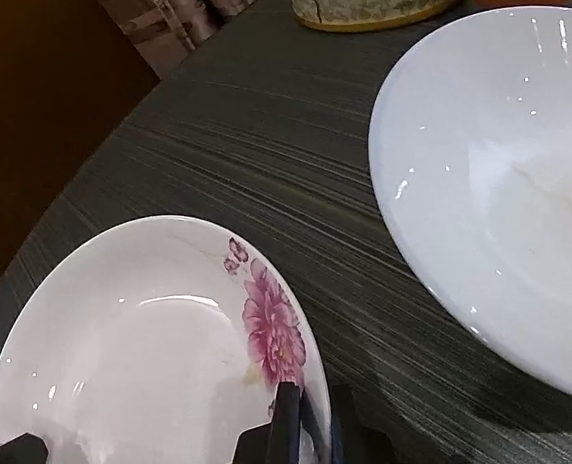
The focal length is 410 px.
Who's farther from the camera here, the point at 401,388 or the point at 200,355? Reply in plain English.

The point at 200,355 is farther.

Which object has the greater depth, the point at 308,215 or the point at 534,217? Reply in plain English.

It would be the point at 308,215.

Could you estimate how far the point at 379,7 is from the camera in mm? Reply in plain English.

I'd estimate 231 millimetres.

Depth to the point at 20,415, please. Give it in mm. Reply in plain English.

161 millimetres, roughly.

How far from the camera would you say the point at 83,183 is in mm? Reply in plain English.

Looks like 283 millimetres.

